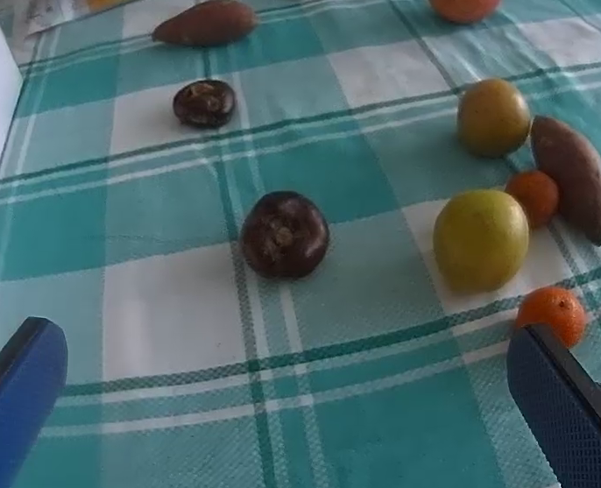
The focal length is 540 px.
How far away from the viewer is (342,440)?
23.4 cm

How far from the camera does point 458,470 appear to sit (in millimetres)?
218

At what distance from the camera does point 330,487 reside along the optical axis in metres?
0.221

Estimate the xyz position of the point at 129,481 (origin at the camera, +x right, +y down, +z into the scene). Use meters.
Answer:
(-0.078, 0.113, 0.227)

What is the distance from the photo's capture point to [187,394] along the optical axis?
25.4cm

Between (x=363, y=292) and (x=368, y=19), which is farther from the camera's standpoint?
(x=368, y=19)

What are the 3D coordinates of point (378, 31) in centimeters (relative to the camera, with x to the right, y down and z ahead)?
(6.9, -18.2, 43.8)

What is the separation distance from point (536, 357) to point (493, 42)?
38.4 cm

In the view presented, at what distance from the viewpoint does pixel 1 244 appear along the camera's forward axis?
12.68 inches

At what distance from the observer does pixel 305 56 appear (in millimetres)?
422

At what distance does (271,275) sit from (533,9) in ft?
1.223

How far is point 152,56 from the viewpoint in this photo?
17.54 inches

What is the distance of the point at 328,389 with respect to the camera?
251 mm

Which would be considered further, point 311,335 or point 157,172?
point 157,172

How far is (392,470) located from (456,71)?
297mm

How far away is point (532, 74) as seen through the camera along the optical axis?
37.9cm

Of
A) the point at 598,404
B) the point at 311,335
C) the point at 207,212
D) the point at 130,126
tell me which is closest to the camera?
the point at 598,404

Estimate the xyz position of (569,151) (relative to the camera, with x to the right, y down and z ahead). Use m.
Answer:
(0.156, -0.049, 0.283)

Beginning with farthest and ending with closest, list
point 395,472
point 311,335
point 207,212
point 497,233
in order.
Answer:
point 207,212 → point 311,335 → point 497,233 → point 395,472

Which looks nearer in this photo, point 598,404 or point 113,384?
point 598,404

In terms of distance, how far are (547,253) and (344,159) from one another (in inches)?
5.54

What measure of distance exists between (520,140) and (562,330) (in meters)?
0.135

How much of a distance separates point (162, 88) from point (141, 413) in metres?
0.269
